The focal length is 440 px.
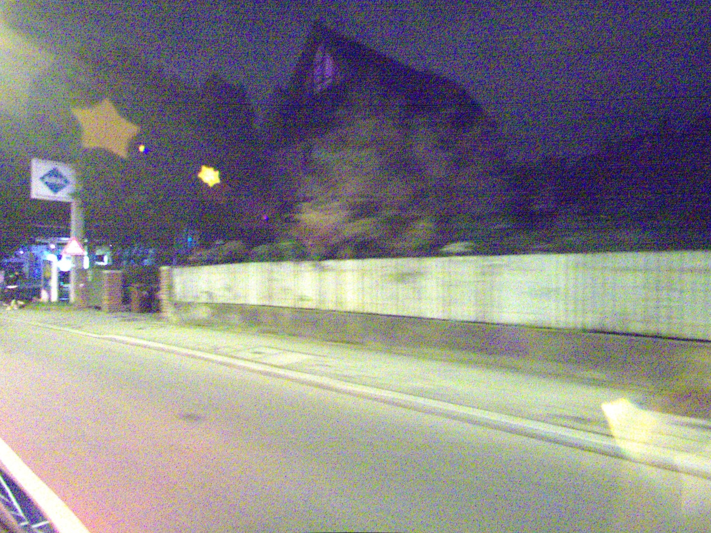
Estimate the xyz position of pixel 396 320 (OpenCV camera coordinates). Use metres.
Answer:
(0.68, 0.87, 7.37)

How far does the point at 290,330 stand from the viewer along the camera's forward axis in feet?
30.2

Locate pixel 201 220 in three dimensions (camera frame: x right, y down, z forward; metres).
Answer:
(-10.48, -3.02, 30.20)

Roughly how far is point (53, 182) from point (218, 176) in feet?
36.9

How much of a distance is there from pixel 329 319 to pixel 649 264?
5.16m

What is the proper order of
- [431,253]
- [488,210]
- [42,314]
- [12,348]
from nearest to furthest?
[431,253] < [488,210] < [12,348] < [42,314]

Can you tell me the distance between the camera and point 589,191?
27112mm

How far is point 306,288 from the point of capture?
8.99 m

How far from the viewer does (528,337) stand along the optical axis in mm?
5897

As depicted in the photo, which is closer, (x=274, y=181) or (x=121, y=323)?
(x=121, y=323)

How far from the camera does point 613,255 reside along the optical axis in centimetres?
539

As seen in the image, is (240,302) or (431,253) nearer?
(431,253)

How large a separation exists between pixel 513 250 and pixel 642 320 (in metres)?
2.14

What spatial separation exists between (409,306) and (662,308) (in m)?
3.44

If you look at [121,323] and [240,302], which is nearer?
[240,302]

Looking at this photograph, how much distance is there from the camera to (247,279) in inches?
407

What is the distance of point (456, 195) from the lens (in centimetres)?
846

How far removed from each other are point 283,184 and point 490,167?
24.6m

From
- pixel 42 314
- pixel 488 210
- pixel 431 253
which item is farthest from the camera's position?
pixel 42 314

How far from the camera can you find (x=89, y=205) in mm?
18098

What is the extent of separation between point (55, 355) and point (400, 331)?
21.2ft

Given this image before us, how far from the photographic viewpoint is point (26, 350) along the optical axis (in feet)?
29.4

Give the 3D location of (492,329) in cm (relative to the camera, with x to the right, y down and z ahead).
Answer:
(191, 85, 616)
